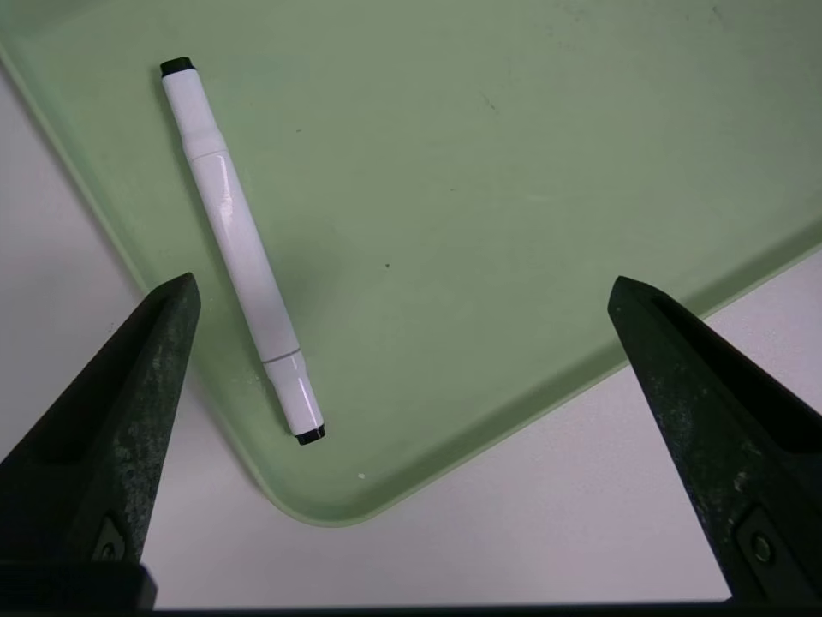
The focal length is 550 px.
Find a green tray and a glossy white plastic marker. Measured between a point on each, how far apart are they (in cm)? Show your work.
Green tray: pixel (499, 151), depth ~ 23.3 cm
Glossy white plastic marker: pixel (203, 140), depth ~ 20.4 cm
Gap in the image plane ~ 11.7 cm
Depth gap = 23.3 - 20.4 = 2.9 cm
Distance = sqrt(gap in the image plane**2 + depth gap**2) = sqrt(11.7**2 + 2.9**2) = 12.1 cm
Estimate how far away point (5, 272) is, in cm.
21.4
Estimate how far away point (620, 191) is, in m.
0.242
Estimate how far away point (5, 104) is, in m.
0.209
